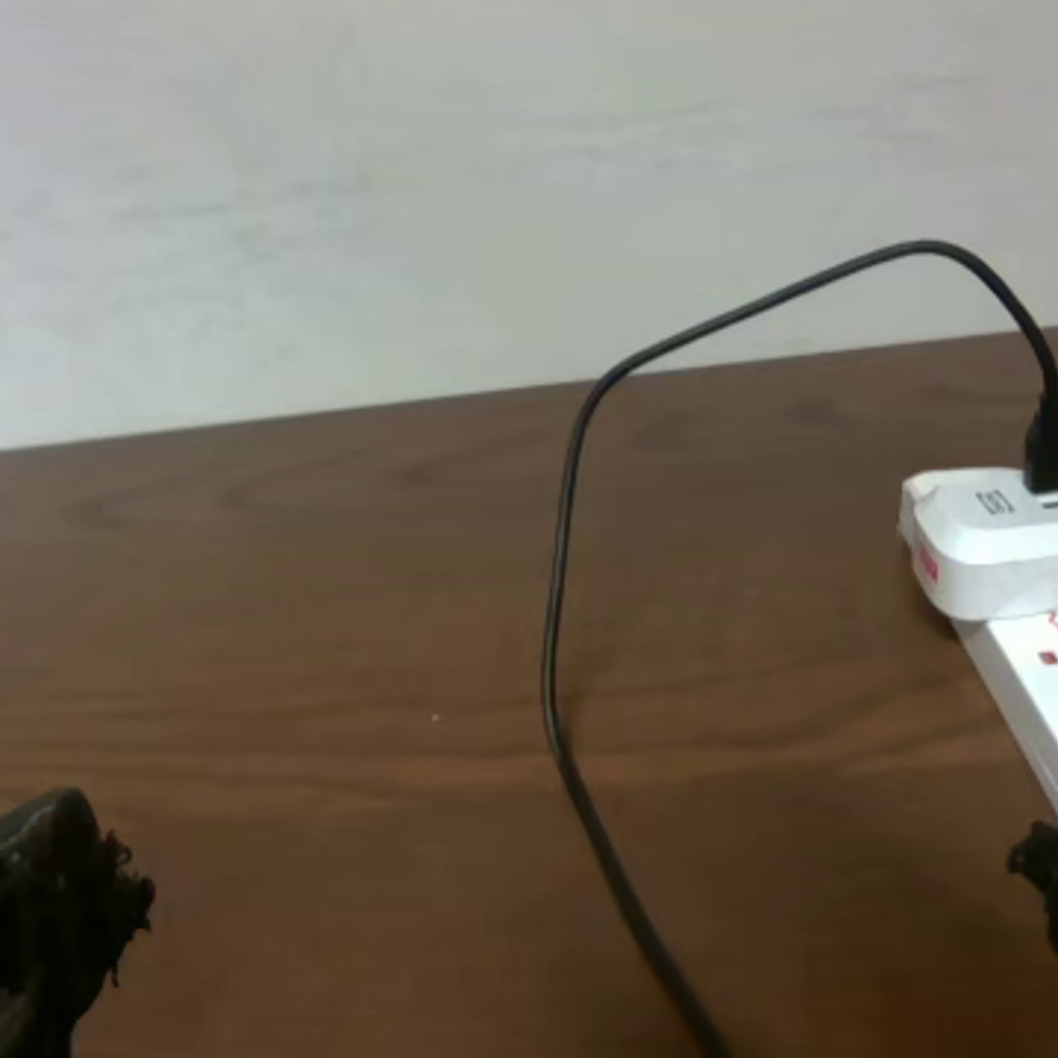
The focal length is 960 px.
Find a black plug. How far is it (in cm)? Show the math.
Location: (1053, 445)
Edges: (1050, 395), (1050, 492)
Apparent size = 492 − 395 = 97 px
Actual size ≈ 3.4 cm
Depth = focal length × actual size / apparent size = 960 × 3.4 / 97 = 33.6 cm
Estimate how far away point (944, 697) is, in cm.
32.9
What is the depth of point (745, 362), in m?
0.60
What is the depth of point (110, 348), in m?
0.62
